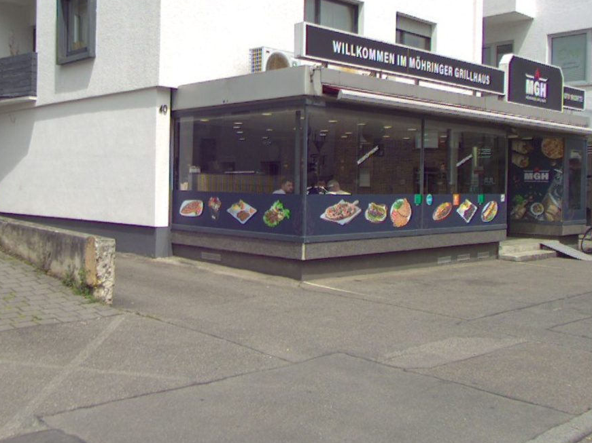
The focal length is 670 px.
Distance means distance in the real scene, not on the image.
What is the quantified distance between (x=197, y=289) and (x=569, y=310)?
454 centimetres

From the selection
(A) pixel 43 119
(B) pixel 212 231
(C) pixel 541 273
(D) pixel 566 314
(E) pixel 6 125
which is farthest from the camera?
(E) pixel 6 125

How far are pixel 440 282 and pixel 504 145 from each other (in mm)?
8025

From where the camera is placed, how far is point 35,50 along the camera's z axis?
14.1 m

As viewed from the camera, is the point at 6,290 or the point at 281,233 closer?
the point at 6,290

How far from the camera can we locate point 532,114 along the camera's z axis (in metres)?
15.5

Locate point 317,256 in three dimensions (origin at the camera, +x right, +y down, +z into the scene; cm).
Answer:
(28, 51, 1050)

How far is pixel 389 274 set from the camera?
1149cm

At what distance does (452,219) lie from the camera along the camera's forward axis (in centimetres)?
1331

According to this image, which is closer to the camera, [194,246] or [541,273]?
[194,246]

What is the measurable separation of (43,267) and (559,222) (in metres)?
13.2

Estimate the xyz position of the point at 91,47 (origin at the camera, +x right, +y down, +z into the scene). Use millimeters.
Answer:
(-3977, -3288, 12641)

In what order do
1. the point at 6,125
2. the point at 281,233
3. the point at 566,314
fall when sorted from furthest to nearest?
1. the point at 6,125
2. the point at 281,233
3. the point at 566,314

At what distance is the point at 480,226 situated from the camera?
1419 cm

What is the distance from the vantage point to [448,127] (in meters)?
15.8

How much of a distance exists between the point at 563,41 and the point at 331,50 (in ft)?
53.2

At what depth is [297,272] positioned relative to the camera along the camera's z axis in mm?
10392

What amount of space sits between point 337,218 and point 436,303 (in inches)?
89.9

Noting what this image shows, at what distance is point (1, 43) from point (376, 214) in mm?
10614

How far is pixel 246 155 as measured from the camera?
75.1ft

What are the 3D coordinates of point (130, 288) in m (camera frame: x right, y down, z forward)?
(-2.16, 0.87, 8.70)

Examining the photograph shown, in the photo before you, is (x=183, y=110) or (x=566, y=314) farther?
(x=183, y=110)

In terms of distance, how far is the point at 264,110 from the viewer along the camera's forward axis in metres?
10.7
